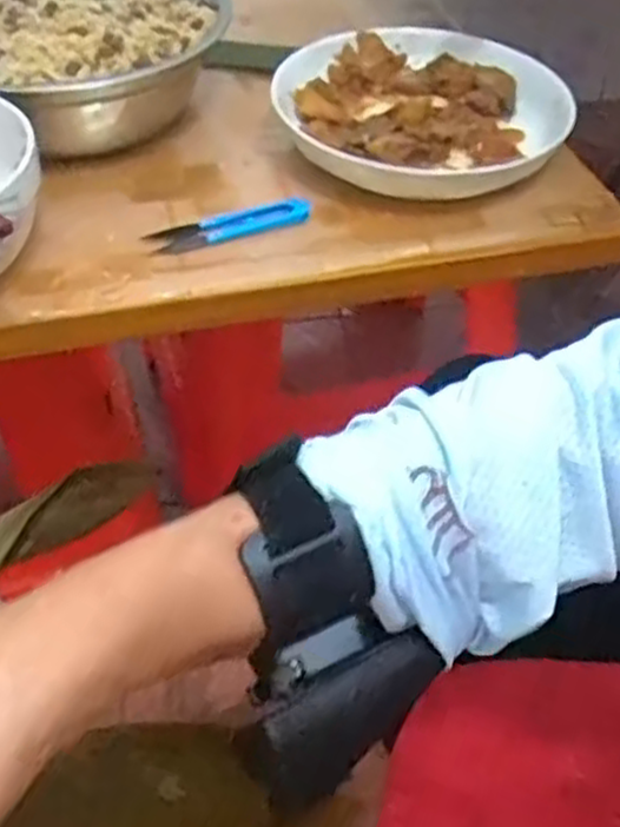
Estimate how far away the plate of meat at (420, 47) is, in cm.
61.7
